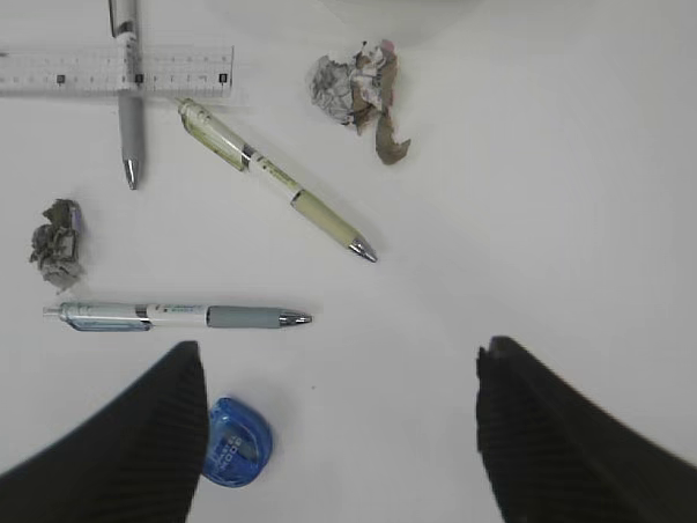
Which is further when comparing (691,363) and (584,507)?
(691,363)

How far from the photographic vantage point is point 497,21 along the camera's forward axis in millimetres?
303

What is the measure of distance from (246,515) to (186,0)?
0.946 ft

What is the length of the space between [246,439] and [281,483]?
3.7 centimetres

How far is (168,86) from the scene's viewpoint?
0.305 metres

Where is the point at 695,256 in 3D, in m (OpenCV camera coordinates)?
(0.175, -0.003, 0.290)

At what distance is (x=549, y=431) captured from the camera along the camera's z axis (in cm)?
8.5

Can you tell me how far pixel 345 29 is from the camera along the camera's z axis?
1.022 ft

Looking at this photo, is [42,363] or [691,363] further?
[42,363]

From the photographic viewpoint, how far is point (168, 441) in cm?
9.6

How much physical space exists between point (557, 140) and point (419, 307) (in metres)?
0.114

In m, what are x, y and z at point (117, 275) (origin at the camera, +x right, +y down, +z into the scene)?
(-0.130, 0.008, 0.321)

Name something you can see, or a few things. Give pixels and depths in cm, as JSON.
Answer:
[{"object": "blue sharpener", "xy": [237, 441], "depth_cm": 29.3}]

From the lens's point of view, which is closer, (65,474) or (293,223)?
(65,474)

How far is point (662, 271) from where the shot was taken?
0.956 feet

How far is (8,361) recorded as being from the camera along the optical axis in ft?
1.072

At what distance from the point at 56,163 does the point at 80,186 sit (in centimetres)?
2.0

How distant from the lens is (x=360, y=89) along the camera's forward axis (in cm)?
29.7
